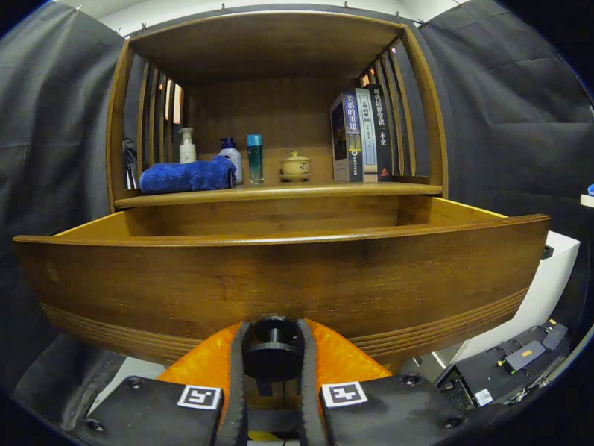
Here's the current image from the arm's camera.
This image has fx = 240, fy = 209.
* **camera proximity the spot at pixel x=241, y=138 vs the spot at pixel x=121, y=76:** The spot at pixel x=121, y=76
* **direct distance the spot at pixel x=217, y=198–the spot at pixel x=188, y=274:** 0.222 m
* **distance from camera to the spot at pixel x=269, y=143:** 0.682 m
* **the spot at pixel x=82, y=193 depth from viewpoint:** 0.770 m
* **nearer to lens (the spot at pixel x=244, y=62 / the spot at pixel x=188, y=274):** The spot at pixel x=188, y=274
* **the spot at pixel x=217, y=198 range from camera:** 0.339 m
* **distance from the spot at pixel x=121, y=76 to the spot at pixel x=241, y=138:** 0.424 m
* **the spot at pixel x=244, y=62 ↔ the spot at pixel x=82, y=193 distance:** 0.934 m
